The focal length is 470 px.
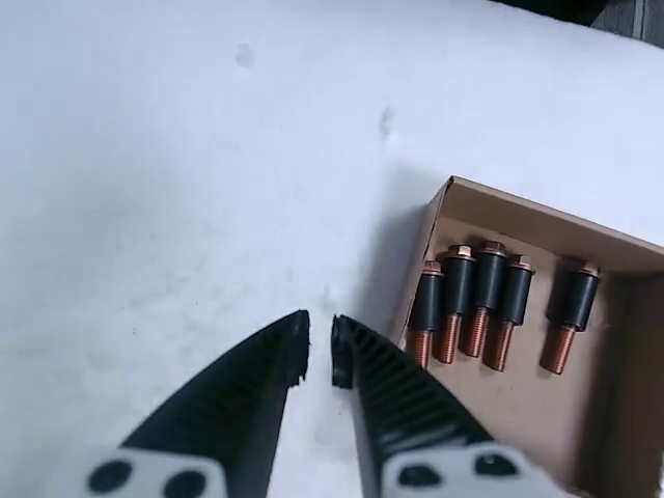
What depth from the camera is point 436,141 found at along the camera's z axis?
1.061ft

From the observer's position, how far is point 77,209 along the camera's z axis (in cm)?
30.0

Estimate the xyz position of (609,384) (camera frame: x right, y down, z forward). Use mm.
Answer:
(169, 85, 295)

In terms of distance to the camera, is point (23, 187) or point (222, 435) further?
point (23, 187)

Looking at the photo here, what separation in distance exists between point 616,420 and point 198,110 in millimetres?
331

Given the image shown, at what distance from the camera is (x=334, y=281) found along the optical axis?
0.299 meters

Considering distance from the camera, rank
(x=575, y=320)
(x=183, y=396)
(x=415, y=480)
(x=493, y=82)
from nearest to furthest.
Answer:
1. (x=415, y=480)
2. (x=183, y=396)
3. (x=575, y=320)
4. (x=493, y=82)

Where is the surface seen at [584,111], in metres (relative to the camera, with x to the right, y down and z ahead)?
(0.173, -0.098, 0.334)

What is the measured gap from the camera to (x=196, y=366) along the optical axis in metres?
0.283

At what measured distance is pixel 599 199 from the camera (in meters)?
0.322

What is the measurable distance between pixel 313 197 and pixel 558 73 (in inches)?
7.89

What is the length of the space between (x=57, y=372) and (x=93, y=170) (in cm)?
12.8

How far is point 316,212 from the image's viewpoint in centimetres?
30.8

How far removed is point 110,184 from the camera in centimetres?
30.5

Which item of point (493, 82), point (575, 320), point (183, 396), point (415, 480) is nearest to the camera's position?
point (415, 480)

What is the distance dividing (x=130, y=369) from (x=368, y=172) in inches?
7.62

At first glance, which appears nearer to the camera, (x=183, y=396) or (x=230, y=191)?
(x=183, y=396)

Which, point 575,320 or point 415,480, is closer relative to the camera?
point 415,480

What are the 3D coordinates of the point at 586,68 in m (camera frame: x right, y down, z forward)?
(0.178, -0.131, 0.341)

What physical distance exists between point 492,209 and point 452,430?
0.699 feet

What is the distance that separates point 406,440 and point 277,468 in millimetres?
216

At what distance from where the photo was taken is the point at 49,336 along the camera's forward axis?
281mm

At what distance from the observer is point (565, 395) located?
0.293 m
